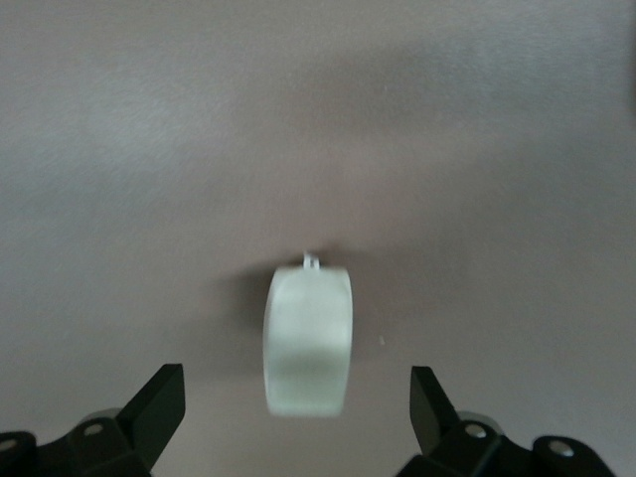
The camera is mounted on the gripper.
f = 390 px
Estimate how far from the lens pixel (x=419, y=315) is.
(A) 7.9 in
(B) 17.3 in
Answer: A
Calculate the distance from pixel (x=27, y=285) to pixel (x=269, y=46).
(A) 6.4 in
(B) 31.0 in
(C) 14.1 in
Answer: A
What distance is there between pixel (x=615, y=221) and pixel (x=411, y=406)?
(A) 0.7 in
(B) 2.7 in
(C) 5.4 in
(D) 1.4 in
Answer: C
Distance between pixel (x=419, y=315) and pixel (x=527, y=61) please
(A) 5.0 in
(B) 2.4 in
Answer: A
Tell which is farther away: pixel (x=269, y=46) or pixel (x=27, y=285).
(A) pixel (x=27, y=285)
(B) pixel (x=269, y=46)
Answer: A
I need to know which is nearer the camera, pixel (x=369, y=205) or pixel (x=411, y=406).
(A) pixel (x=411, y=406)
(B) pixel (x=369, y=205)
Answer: A
